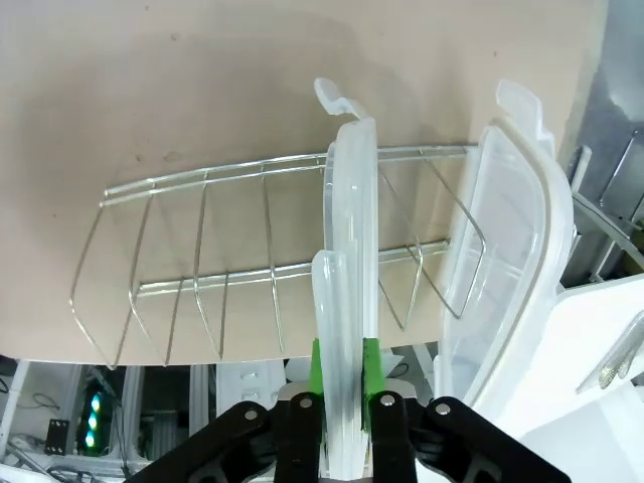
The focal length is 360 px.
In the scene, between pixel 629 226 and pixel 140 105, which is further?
pixel 629 226

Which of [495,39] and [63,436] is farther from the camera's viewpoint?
[63,436]

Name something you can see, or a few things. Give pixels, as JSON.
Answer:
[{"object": "clear lid", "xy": [348, 201]}, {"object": "wire rack", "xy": [201, 173]}]

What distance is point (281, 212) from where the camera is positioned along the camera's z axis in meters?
0.260

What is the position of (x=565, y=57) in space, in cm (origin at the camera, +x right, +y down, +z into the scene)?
(19.2, -15.2, 21.3)

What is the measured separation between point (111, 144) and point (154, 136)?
1.23 inches

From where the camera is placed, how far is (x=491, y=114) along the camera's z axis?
0.238m

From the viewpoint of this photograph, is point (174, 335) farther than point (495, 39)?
Yes

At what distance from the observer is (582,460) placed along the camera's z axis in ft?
2.849

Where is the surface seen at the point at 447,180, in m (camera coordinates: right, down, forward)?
(0.097, -0.054, 0.267)

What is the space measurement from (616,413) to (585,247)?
3.598 feet

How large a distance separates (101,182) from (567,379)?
0.857 m

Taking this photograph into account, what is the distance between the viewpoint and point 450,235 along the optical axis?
30.0 cm

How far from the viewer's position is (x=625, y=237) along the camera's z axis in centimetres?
124.8

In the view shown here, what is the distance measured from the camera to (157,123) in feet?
0.667

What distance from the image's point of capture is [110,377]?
1339 millimetres

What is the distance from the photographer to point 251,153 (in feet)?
0.750

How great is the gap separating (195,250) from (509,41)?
0.278m
